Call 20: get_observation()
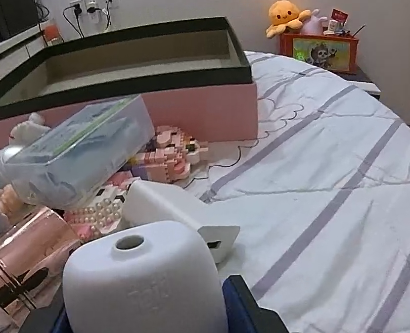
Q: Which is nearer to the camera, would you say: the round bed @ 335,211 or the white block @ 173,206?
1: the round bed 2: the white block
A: 2
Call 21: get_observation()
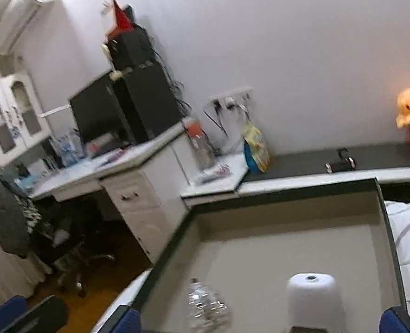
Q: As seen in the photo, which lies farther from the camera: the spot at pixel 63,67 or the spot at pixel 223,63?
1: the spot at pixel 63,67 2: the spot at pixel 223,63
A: 1
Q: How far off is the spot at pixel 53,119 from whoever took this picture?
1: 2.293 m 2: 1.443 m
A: 1
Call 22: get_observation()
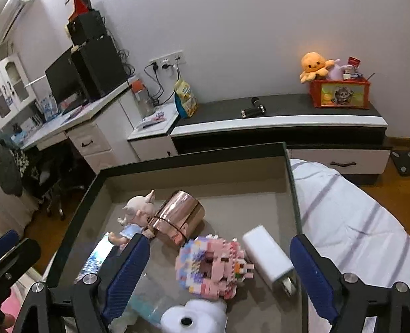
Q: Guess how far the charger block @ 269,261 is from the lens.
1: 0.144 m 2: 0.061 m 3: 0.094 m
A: 1
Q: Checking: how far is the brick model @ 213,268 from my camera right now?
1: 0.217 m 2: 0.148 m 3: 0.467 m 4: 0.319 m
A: 2
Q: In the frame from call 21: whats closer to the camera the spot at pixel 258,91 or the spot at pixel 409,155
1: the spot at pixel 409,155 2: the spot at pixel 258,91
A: 1
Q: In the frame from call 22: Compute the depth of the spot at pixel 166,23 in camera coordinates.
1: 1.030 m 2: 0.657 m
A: 1
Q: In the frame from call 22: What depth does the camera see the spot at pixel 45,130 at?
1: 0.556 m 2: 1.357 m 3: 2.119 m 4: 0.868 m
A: 2
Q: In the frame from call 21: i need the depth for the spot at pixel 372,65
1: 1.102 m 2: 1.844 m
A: 1
